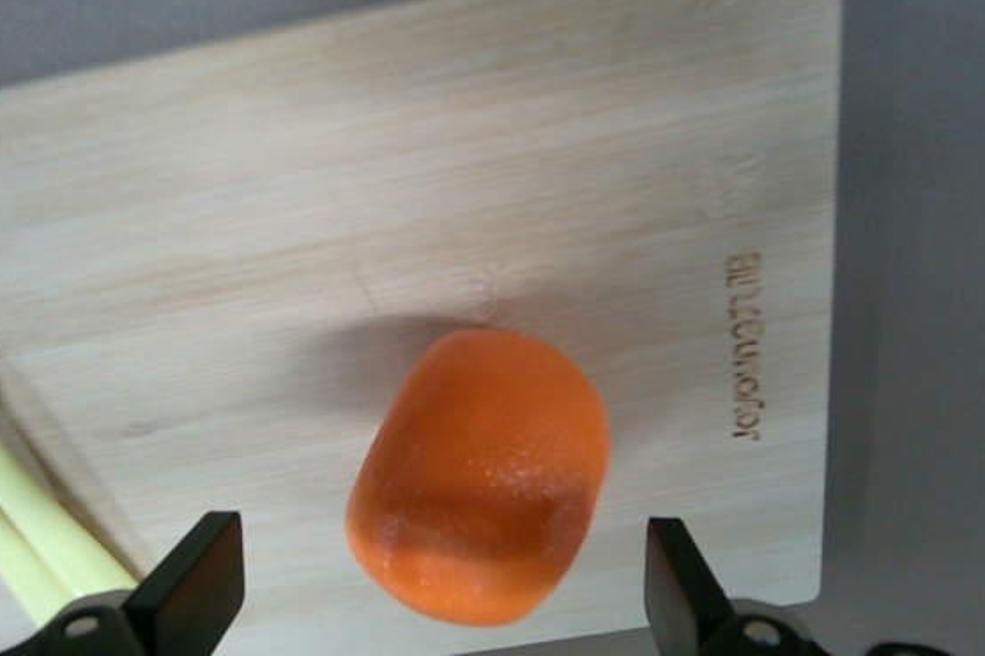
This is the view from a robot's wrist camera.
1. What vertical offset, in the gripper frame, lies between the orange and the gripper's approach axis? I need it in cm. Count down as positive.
-2.2
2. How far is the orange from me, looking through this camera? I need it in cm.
15.5
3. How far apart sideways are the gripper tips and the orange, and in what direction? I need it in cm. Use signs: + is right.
+0.9
